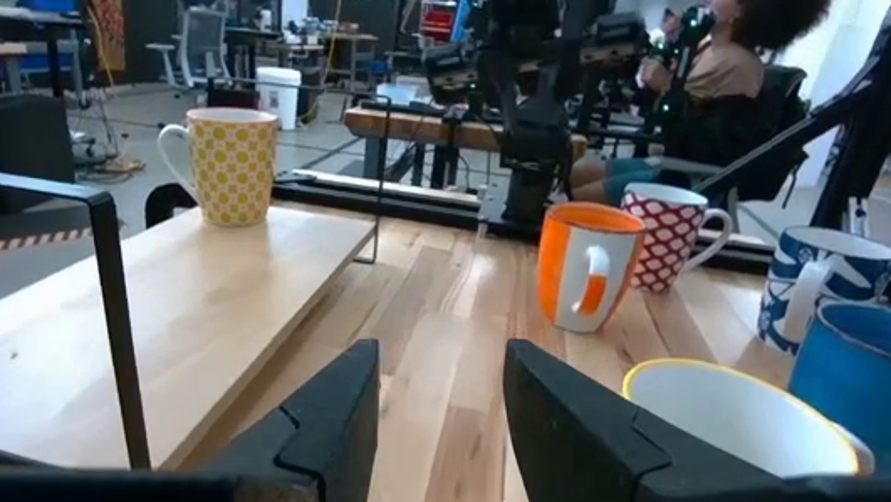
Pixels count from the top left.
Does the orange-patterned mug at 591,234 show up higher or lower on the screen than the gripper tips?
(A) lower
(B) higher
B
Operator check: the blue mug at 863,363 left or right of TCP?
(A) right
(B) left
A
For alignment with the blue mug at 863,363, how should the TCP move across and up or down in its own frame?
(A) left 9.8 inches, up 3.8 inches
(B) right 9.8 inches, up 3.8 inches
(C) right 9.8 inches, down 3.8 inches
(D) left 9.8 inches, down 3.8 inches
C
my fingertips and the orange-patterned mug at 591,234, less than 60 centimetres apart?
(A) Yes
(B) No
A
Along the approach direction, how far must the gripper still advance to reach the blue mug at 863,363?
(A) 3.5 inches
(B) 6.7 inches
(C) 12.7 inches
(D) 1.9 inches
B
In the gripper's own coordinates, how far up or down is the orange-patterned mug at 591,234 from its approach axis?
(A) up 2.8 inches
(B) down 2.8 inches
B
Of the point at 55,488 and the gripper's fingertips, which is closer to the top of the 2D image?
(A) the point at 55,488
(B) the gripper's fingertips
B
